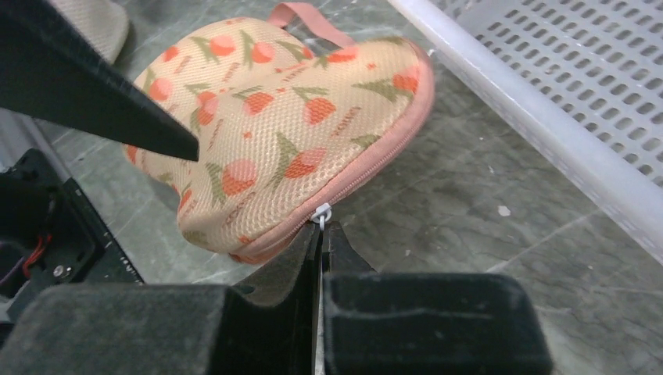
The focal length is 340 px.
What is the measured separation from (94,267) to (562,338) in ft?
1.251

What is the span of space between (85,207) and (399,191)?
1.063 feet

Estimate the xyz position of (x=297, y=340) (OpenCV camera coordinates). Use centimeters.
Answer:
(-0.7, 2.8, 6.2)

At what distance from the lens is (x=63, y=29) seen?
9.5cm

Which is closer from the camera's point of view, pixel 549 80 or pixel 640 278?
pixel 640 278

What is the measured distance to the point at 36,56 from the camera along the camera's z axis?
0.305ft

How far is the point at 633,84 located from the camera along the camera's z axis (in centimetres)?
21.6

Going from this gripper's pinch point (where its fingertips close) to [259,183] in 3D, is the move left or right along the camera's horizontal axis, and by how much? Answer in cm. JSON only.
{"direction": "left", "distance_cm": 3.0}

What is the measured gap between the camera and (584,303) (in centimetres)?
19.1

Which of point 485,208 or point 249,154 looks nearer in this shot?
point 249,154

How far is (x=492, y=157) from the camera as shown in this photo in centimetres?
23.4

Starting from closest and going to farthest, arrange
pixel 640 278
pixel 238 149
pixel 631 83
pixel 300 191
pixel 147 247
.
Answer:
pixel 300 191 < pixel 238 149 < pixel 640 278 < pixel 631 83 < pixel 147 247

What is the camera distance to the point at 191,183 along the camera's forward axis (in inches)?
6.97

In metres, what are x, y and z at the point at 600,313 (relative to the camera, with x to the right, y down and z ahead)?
(0.147, 0.071, 0.187)

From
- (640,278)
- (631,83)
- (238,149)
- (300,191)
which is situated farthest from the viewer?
(631,83)

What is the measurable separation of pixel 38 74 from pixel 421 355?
128 mm

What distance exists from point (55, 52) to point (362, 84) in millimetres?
113

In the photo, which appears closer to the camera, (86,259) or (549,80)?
(549,80)

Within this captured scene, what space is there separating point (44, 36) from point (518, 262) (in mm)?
240

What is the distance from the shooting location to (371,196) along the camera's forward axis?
9.97 inches

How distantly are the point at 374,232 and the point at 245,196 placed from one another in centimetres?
11.5

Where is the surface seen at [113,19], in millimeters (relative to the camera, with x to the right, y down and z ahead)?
(-263, -195, 394)

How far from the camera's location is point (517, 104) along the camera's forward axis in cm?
13.2

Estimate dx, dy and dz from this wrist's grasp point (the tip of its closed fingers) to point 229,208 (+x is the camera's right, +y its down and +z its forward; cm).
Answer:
(-4.5, -0.8, 0.9)

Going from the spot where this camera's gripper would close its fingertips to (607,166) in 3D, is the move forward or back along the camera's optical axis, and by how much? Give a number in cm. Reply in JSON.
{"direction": "back", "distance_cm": 3.5}

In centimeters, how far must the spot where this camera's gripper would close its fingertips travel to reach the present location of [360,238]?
10.0

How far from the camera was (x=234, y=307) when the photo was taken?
36 mm
